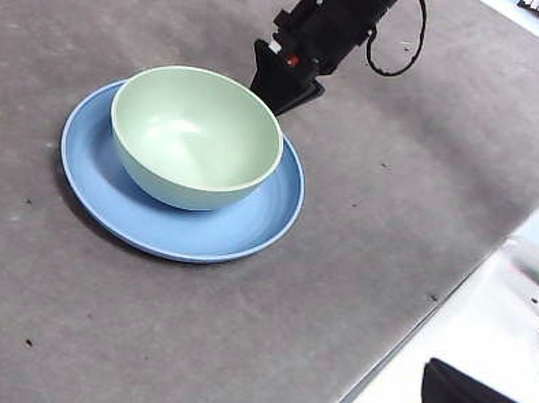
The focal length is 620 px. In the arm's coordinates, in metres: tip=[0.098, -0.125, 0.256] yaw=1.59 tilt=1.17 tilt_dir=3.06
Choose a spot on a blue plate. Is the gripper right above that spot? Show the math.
Blue plate: pixel (229, 232)
Spot straight below the gripper: below the picture
Error right in the picture: about 0.076 m
Error up in the picture: about 0.282 m
Picture right, in the arm's axes = (cos(yaw), sin(yaw)) = (cos(1.59), sin(1.59)) = (-0.019, 1.000)
Picture up, in the arm's axes = (-sin(yaw), cos(yaw)) = (-1.000, -0.019)
Move = error right * picture right + error up * picture up = 0.076 * (-0.019, 1.000) + 0.282 * (-1.000, -0.019) = (-0.283, 0.071) m
New position = tip + move = (0.098, -0.125) + (-0.283, 0.071) = (-0.185, -0.054) m
Length of the move = sqrt((-0.283)^2 + 0.071^2) = 0.292 m
Lined up (within 0.02 m)? 0.292 >= 0.02, so no
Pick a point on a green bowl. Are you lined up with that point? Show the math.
Green bowl: pixel (199, 140)
Spot straight below the gripper: below the picture
Error right in the picture: about 0.050 m
Error up in the picture: about 0.382 m
Picture right, in the arm's axes = (cos(yaw), sin(yaw)) = (cos(1.59), sin(1.59)) = (-0.019, 1.000)
Picture up, in the arm's axes = (-sin(yaw), cos(yaw)) = (-1.000, -0.019)
Move = error right * picture right + error up * picture up = 0.050 * (-0.019, 1.000) + 0.382 * (-1.000, -0.019) = (-0.383, 0.043) m
New position = tip + move = (0.098, -0.125) + (-0.383, 0.043) = (-0.285, -0.082) m
Length of the move = sqrt((-0.383)^2 + 0.043^2) = 0.385 m
Lined up (within 0.02 m)? 0.385 >= 0.02, so no
